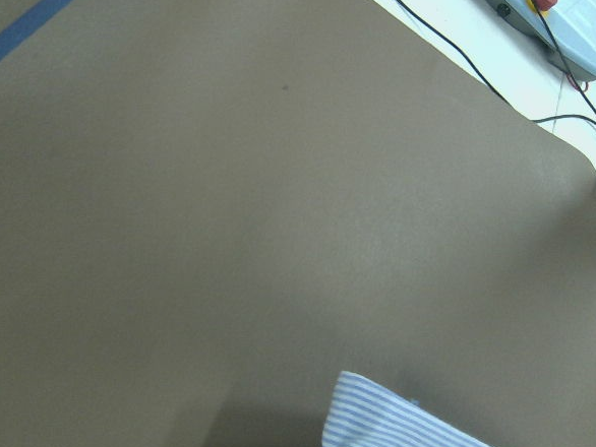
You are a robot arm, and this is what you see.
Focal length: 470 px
the spot at (440,387) depth estimate (cm) ... 24.7
the spot at (183,248) camera distance (cm) ... 21.8
line length the spot at (183,248) to the spot at (354,84) (cm) ... 15.8
far object the spot at (354,84) vs the spot at (300,248) ... spot at (354,84)
farther from camera (the spot at (345,402) vs the spot at (246,179)) ... spot at (246,179)
the spot at (54,227) camera distance (cm) ... 19.8
